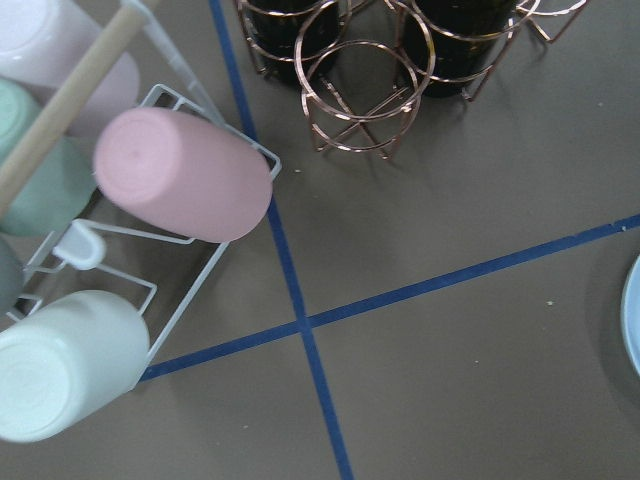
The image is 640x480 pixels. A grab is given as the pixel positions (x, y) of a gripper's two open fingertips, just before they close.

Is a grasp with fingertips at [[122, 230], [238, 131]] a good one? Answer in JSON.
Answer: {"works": true}

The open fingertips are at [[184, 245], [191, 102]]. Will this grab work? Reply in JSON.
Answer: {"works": true}

